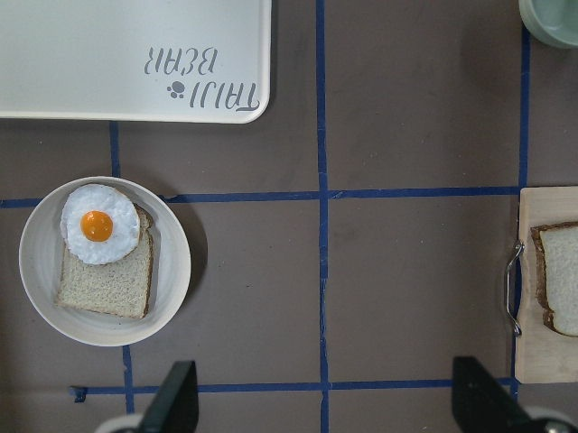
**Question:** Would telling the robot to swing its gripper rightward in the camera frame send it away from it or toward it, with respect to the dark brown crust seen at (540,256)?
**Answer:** toward it

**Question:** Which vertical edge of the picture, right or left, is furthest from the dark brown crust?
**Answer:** left

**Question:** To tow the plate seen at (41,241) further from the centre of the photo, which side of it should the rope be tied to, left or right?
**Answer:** left

